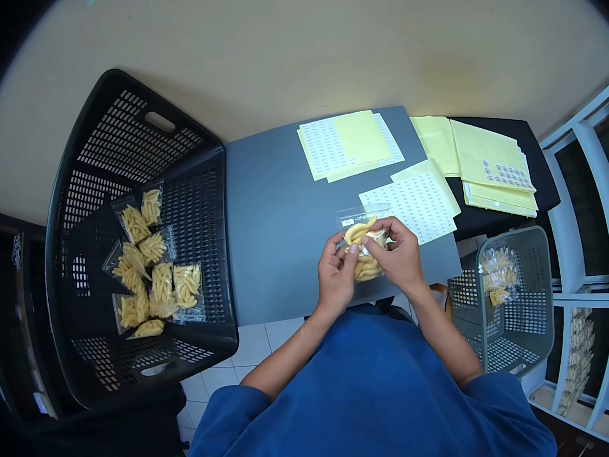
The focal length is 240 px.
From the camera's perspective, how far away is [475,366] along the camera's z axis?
0.272 m

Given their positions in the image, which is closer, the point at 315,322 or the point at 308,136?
the point at 315,322

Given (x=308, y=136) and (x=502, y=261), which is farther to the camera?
(x=502, y=261)

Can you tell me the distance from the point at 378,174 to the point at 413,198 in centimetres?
10.4

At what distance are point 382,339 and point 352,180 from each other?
0.369 metres

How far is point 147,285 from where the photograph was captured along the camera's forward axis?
54.9cm

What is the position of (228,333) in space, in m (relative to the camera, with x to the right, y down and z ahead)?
(-0.185, 0.244, 0.494)

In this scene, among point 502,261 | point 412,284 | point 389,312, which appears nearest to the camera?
point 412,284

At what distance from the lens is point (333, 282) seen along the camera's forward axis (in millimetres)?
358

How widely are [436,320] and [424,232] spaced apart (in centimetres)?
24.3

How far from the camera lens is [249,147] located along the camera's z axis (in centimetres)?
60.7

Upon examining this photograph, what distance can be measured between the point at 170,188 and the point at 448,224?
761mm

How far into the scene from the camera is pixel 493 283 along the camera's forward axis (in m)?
0.750

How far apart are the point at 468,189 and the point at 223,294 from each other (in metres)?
0.729

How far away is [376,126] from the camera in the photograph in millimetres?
563

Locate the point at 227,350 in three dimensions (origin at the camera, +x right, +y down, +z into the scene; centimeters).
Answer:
(-18.1, 27.3, 45.8)

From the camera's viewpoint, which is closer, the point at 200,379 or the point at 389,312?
the point at 389,312

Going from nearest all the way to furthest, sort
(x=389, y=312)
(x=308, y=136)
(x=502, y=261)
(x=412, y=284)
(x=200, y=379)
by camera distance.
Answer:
(x=412, y=284)
(x=389, y=312)
(x=308, y=136)
(x=502, y=261)
(x=200, y=379)

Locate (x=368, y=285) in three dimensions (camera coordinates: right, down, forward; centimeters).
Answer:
(14.1, 12.6, 49.4)

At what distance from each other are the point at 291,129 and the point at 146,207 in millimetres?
481

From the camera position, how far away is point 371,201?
532 mm

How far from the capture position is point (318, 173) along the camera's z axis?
0.562 meters

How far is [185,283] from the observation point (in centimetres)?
52.0
